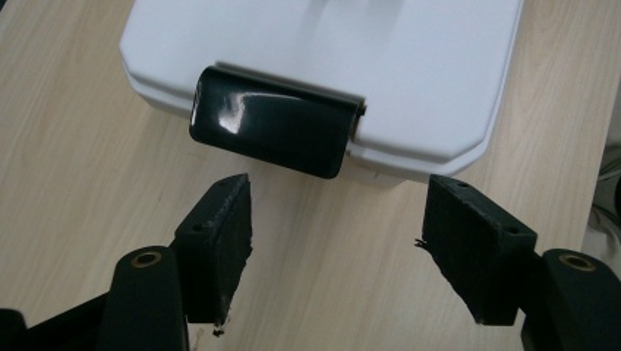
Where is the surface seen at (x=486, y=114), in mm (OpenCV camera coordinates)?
(72, -25, 128)

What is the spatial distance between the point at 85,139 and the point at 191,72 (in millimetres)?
230

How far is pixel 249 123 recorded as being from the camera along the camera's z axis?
5.18 inches

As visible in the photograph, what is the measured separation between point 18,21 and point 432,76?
1.424 ft

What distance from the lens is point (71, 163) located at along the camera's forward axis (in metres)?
0.301

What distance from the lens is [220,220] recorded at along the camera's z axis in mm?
76

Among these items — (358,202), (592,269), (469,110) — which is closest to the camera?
(592,269)

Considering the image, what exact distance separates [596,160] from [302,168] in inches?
10.82

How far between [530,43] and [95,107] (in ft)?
1.354

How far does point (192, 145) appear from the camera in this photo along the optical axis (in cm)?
29.3

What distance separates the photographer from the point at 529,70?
27.9 centimetres

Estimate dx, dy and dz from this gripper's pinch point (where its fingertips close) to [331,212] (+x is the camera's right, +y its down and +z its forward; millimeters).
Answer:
(8, 24, 158)

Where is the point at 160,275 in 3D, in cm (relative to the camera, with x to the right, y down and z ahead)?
(-2.9, 1.9, 6.2)

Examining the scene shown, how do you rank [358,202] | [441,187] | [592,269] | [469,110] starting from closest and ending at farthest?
[592,269], [441,187], [469,110], [358,202]

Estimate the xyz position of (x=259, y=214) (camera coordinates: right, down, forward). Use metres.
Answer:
(-0.044, 0.033, 0.276)

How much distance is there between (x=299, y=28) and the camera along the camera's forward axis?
143 mm

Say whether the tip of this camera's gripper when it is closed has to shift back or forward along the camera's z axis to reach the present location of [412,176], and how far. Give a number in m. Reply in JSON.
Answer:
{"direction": "forward", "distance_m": 0.032}

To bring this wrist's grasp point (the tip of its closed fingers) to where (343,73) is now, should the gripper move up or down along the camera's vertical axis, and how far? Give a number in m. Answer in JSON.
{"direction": "up", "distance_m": 0.052}

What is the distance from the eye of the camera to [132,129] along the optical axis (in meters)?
0.301

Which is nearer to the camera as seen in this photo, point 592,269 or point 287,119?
point 592,269

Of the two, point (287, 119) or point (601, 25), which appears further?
point (601, 25)

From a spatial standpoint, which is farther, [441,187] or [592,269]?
[441,187]

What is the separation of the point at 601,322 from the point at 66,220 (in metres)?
0.364

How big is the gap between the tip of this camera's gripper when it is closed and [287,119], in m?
0.039

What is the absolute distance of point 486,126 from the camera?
0.129 metres

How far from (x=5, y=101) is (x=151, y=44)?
0.965 feet

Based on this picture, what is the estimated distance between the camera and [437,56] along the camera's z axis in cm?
13.5
